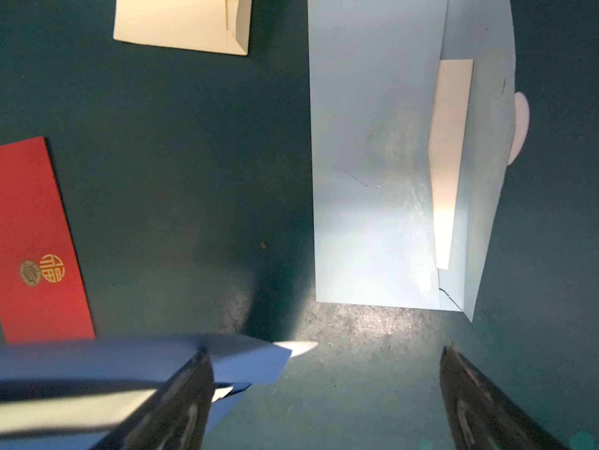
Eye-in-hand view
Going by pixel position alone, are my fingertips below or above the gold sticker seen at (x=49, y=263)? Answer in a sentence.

In the camera image, the fingertips are below the gold sticker seen at (x=49, y=263).

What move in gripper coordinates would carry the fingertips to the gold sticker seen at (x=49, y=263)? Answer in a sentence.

Shift 0.262 m to the left, 0.053 m down and 0.136 m forward.

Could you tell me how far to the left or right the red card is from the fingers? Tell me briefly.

Estimate: 0.281 m to the left.

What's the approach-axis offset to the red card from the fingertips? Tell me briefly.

Estimated 0.149 m.

